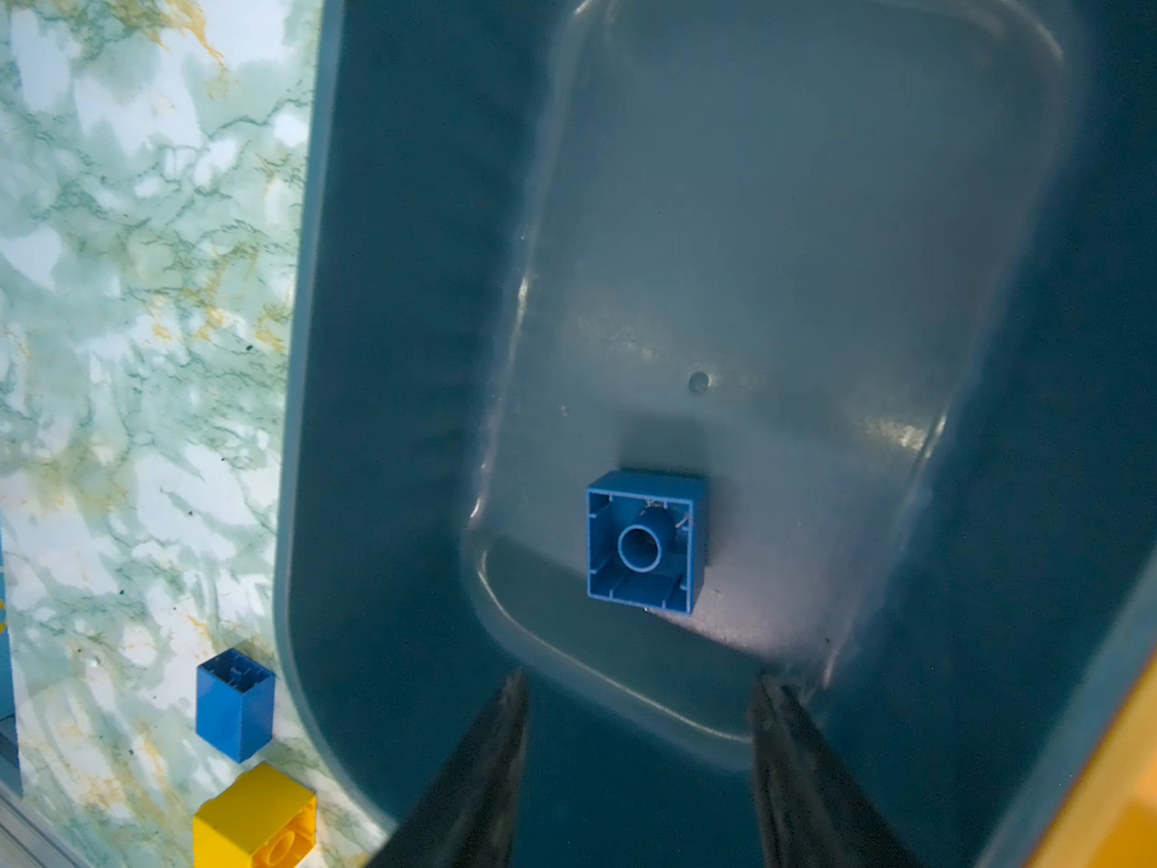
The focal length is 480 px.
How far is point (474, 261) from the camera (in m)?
0.151
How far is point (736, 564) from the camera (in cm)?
14.9
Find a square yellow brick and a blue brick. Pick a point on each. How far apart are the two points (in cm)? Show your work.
Square yellow brick: pixel (253, 830), depth ≈ 22.9 cm
Blue brick: pixel (233, 679), depth ≈ 23.7 cm
Offset in the image plane ≈ 6.4 cm
Depth offset = 23.7 − 22.9 = 0.8 cm
Distance = √(offset in the image plane² + depth offset²) = √(6.4² + 0.8²) = 6.4 cm
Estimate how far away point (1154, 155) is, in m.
0.085
